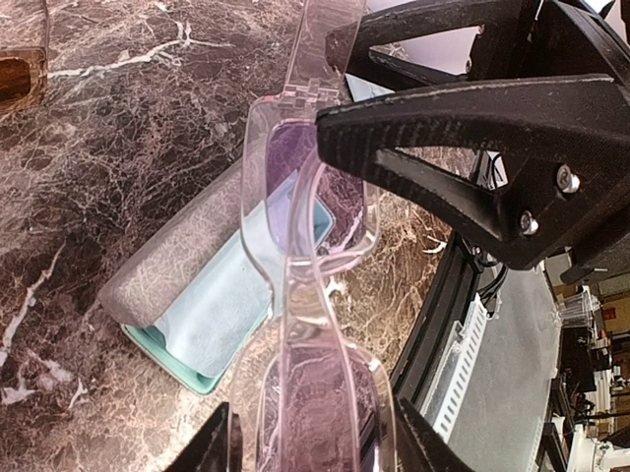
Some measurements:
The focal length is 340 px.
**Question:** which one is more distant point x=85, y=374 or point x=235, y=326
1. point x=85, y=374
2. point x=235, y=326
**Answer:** 2

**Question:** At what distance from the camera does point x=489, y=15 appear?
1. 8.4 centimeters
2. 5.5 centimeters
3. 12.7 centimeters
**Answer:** 1

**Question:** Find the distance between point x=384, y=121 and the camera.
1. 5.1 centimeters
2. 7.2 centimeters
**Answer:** 2

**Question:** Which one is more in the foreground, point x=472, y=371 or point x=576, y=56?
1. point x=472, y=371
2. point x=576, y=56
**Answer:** 2

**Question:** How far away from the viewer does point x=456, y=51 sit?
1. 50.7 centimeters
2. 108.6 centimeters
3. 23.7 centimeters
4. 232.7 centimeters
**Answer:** 1

